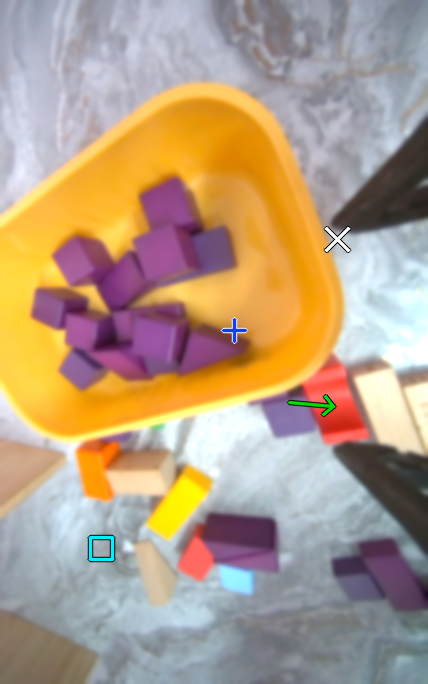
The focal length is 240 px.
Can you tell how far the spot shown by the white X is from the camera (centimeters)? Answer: Approximately 16.9 cm.
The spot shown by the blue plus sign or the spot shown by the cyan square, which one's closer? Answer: The spot shown by the blue plus sign.
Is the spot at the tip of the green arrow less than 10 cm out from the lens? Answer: No.
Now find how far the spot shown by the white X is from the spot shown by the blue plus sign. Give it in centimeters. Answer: Approximately 9.4 cm.
